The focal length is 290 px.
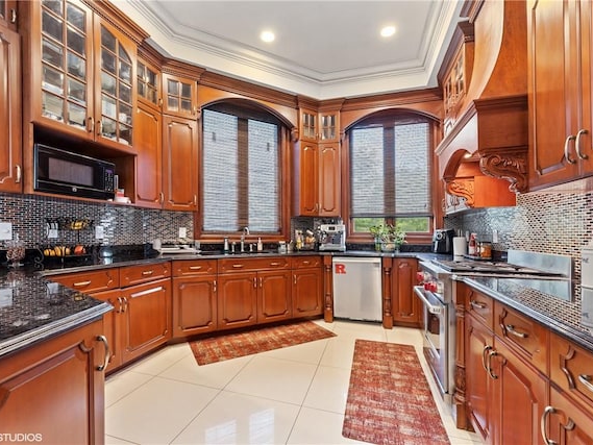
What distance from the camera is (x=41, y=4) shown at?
6.13 ft

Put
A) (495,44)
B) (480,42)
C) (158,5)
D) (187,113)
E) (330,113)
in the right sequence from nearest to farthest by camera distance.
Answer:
1. (495,44)
2. (480,42)
3. (158,5)
4. (187,113)
5. (330,113)

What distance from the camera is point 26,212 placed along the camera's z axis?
2.19 meters

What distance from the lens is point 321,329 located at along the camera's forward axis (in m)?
3.39

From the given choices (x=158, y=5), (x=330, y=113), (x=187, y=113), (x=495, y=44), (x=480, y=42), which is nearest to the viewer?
(x=495, y=44)

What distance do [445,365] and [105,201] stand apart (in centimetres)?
287

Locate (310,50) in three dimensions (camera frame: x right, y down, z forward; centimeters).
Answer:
(15, -200, 337)

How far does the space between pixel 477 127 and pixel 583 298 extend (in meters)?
0.94

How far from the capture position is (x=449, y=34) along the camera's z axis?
8.90 feet

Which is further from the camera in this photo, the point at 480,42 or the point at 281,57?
the point at 281,57

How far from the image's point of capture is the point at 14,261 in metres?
2.01

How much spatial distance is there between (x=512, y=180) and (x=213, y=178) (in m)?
3.05

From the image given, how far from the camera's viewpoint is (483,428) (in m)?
1.50

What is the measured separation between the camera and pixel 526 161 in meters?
1.56

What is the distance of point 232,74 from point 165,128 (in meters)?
1.05

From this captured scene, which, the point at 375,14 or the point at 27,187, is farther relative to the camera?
the point at 375,14

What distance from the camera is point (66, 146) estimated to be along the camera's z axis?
2392mm

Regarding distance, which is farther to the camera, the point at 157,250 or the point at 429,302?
the point at 157,250

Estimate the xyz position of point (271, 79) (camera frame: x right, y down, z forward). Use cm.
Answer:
(-32, -181, 367)

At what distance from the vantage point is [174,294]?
2860 millimetres

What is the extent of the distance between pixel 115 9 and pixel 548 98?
3092 millimetres

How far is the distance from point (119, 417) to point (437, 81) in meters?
4.41

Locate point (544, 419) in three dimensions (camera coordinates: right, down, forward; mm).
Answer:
(776, 617, 924)
